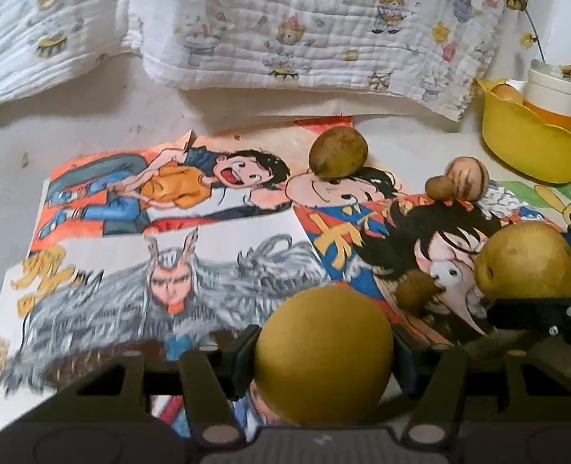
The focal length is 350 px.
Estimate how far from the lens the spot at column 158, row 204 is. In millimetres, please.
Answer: 307
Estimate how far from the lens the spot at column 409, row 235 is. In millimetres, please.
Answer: 290
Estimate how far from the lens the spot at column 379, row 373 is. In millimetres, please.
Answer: 115
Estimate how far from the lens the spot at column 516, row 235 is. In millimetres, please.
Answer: 153
